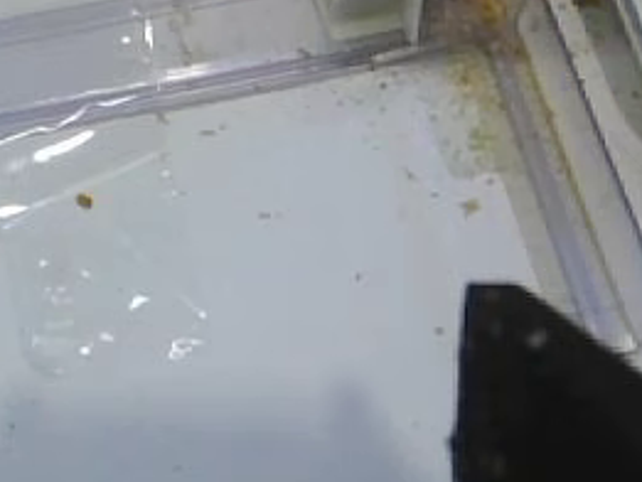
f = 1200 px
(1) What's the range from the camera to the spot at [566, 308] (centimetres)? Leave out the unit.
Solution: 27.4
(2) i need the depth for the spot at [266, 384]
[centimetres] Leave out the unit.
Solution: 26.7
(3) Along the viewing direction, how far away is the spot at [443, 468] (centimetres)? Leave out the unit.
Solution: 26.1
(4) Estimate the distance that separates the spot at [557, 288] and the spot at [266, 384]. [centimetres] Leave out the unit.
Solution: 6.6
(5) Roughly how far is the spot at [289, 75] from the spot at [618, 330] in the actual scene (centimetres)? Leave out the unit.
Solution: 9.4
(6) What distance is the spot at [618, 330] from the camera at (centimetres)? Leave out the unit.
Solution: 27.1
(7) What's the distance from my viewpoint to the spot at [289, 75] (centimetres)? Leave out the unit.
Solution: 29.6
(8) From where this photo was taken, how far away is the spot at [557, 288] (centimetres)? Leave out the unit.
Solution: 27.5
